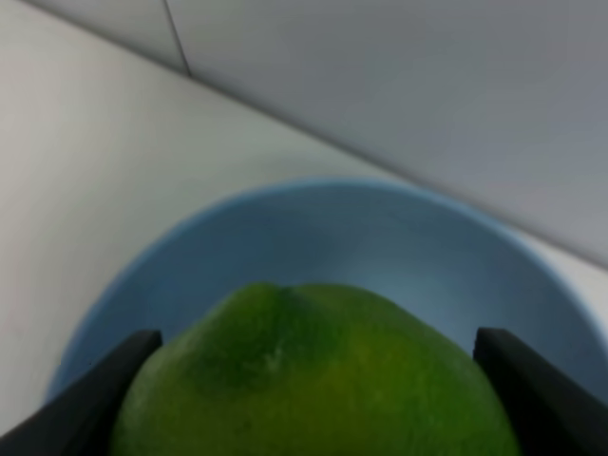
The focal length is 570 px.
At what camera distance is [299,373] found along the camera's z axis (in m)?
0.08

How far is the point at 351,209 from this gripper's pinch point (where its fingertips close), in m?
0.10

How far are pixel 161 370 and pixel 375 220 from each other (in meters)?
0.14

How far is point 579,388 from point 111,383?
0.248ft

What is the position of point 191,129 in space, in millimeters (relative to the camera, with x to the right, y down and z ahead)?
(-59, -54, 305)

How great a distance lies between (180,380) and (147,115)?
9.85 inches

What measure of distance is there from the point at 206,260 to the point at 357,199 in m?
0.07

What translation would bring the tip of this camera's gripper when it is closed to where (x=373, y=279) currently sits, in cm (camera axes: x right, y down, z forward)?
(2.6, -1.0, 12.5)

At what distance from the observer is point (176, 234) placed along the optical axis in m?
0.21

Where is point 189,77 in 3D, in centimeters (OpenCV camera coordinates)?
(-6.4, -8.8, 32.6)

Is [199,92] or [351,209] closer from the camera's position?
[351,209]

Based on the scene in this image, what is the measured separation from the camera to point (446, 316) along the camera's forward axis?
9.20 inches

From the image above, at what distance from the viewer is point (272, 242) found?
9.26 inches

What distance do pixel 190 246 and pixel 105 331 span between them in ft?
0.14

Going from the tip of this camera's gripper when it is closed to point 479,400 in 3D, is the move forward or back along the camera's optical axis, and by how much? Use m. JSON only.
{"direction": "back", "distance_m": 0.033}

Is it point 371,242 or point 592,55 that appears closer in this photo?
point 592,55

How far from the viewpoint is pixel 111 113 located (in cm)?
31.1

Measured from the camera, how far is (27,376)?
0.26 meters

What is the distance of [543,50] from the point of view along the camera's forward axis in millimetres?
178

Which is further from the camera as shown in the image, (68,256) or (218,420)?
(68,256)

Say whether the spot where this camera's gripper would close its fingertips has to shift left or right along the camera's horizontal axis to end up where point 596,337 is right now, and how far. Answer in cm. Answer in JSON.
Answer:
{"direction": "right", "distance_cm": 8.7}

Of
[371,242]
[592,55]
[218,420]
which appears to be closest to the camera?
[218,420]

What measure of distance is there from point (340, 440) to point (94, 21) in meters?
0.32

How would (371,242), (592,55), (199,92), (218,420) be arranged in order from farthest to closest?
(199,92), (371,242), (592,55), (218,420)

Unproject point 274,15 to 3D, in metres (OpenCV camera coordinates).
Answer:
(-0.011, -0.087, 0.231)

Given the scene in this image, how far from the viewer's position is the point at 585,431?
8.1 cm

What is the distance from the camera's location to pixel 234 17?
24.6cm
